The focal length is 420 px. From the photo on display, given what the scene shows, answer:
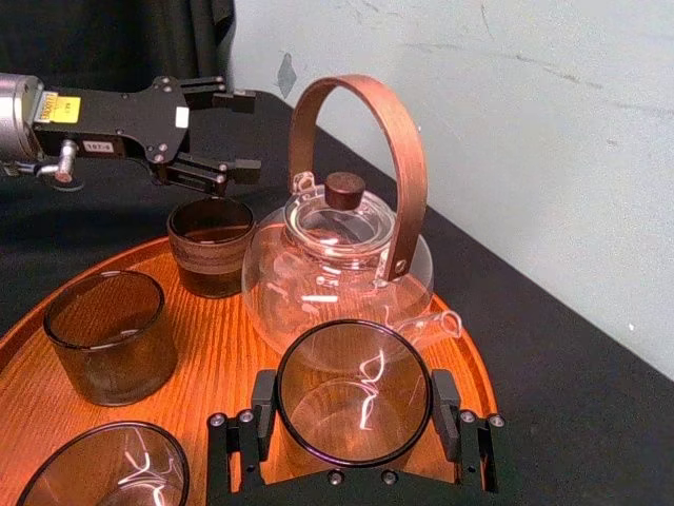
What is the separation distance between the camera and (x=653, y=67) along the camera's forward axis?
0.284 m

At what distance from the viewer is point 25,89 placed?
269 mm

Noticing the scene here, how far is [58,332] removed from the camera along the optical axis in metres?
0.244

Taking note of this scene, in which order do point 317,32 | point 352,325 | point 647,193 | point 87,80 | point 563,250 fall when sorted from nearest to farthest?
point 352,325 → point 647,193 → point 563,250 → point 317,32 → point 87,80

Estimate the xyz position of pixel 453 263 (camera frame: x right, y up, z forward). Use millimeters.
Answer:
(114, -4, 416)

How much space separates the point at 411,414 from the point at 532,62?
32.3 cm

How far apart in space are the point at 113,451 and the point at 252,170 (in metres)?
0.192

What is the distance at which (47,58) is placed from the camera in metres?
0.735

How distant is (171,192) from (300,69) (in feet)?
1.133

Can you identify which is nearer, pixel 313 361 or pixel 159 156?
pixel 313 361

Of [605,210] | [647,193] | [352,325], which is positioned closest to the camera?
[352,325]

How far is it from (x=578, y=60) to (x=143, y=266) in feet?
1.311

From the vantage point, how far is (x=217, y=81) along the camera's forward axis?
1.098 feet

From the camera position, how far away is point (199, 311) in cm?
33.0

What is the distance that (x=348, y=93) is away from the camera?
0.594m

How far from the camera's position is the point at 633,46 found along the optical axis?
0.291 meters

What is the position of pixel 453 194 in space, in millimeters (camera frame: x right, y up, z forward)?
(130, 74, 473)

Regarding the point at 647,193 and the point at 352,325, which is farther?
the point at 647,193

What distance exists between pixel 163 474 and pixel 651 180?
0.377 metres

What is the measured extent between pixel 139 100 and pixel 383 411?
0.273 meters

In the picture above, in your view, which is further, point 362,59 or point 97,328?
point 362,59

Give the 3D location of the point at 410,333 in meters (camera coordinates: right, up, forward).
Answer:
(0.043, -0.045, 0.254)

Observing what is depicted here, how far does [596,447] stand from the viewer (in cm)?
27.0
